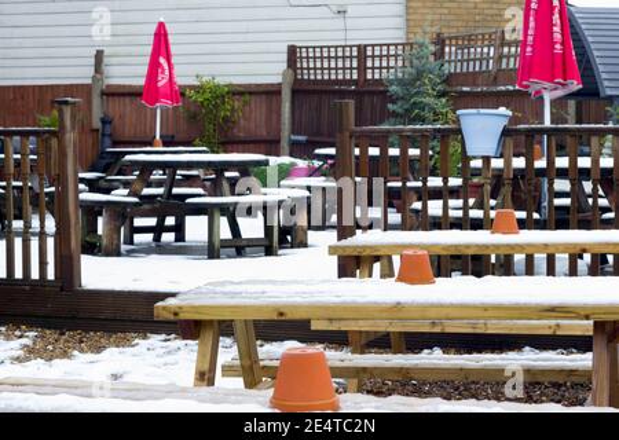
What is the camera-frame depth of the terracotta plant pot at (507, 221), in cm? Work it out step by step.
Opposite edges: (491, 228), (519, 228)
Physical size across the line of sight ≈ 12.2 cm
Apparent size = 519 − 491 = 28 px
Focal length ≈ 1820 px
Distance from the camera = focal length × physical size / apparent size = 1820 × 12.2 / 28 = 793.0 cm
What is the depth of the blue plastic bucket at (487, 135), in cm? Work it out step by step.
Opposite edges: (456, 114), (512, 114)
Physical size across the line of sight ≈ 31.6 cm
Apparent size = 512 − 456 = 56 px
Distance from the camera = focal length × physical size / apparent size = 1820 × 31.6 / 56 = 1027.0 cm
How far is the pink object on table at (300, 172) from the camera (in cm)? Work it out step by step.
Opposite edges: (289, 171), (315, 171)
Physical size across the line of sight ≈ 33.7 cm
Apparent size = 315 − 289 = 26 px
Distance from the camera = focal length × physical size / apparent size = 1820 × 33.7 / 26 = 2359.0 cm
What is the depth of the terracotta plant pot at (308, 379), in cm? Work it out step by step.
Opposite edges: (270, 400), (339, 400)
Physical size across the line of sight ≈ 14.1 cm
Apparent size = 339 − 270 = 69 px
Distance from the camera = focal length × physical size / apparent size = 1820 × 14.1 / 69 = 371.9 cm
